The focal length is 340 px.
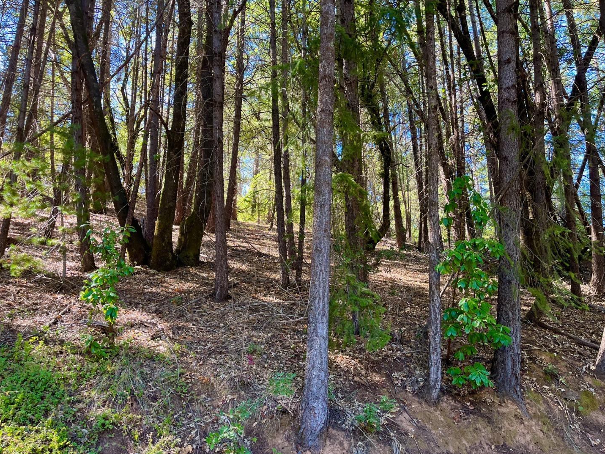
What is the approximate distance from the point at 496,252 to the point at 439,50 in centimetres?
788

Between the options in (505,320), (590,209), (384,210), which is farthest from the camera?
(384,210)

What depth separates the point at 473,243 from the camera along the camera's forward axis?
162 inches

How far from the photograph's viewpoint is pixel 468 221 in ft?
19.6

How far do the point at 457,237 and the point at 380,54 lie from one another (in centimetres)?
323

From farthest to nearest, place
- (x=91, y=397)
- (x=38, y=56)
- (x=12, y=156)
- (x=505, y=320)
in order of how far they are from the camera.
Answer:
(x=38, y=56)
(x=12, y=156)
(x=505, y=320)
(x=91, y=397)

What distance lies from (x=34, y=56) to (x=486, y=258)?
1148 centimetres

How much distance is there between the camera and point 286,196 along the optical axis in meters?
7.17

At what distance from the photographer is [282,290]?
6.45 m

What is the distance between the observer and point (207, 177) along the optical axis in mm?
7961

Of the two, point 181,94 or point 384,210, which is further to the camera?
point 384,210

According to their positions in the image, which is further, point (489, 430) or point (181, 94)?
point (181, 94)

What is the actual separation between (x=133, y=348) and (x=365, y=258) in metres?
3.63

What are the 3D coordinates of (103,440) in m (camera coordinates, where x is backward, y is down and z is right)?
(-3.63, 2.29, -2.13)

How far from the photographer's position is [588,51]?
24.9 ft

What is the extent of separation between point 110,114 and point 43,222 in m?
6.48

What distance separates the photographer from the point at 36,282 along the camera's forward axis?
5.92m

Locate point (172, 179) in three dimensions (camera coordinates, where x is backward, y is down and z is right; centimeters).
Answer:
(-757, -108, -292)

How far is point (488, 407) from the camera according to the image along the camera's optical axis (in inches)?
180

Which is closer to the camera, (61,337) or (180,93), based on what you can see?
(61,337)

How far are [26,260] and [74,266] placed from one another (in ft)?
7.43

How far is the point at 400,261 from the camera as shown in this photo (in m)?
11.2

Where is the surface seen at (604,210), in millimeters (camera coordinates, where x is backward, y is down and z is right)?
(-7320, -371, 6569)
